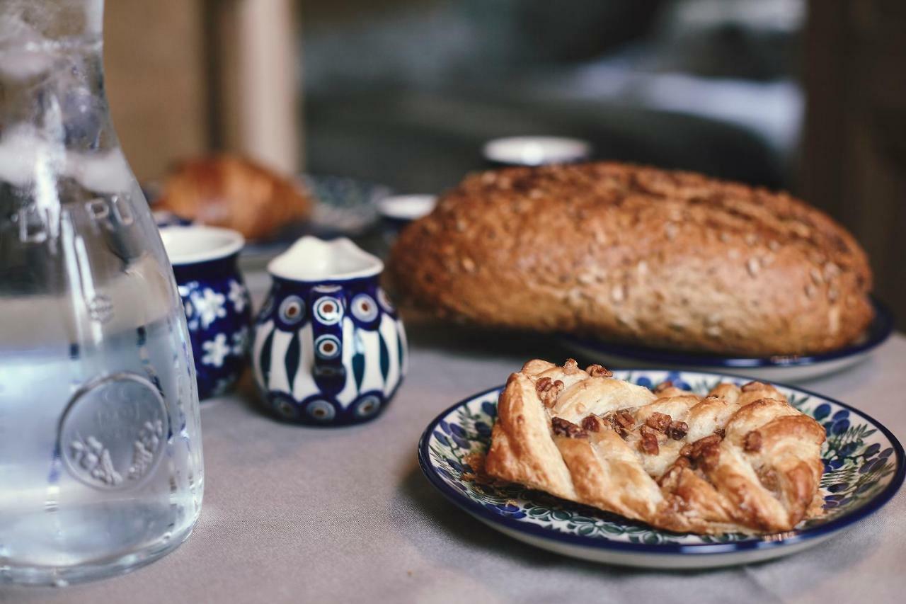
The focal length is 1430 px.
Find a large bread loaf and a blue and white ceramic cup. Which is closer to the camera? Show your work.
Large bread loaf: pixel (637, 260), depth ~ 71.7 cm
Blue and white ceramic cup: pixel (328, 336), depth ~ 64.6 cm
Comparison: 64.6 < 71.7
Closer to the camera: blue and white ceramic cup
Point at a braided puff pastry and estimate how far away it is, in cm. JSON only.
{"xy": [659, 449], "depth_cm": 55.1}
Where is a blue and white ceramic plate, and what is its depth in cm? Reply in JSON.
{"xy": [740, 364], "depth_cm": 68.9}
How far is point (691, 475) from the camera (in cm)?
53.1
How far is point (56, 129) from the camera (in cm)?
52.2
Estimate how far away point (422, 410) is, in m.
0.693
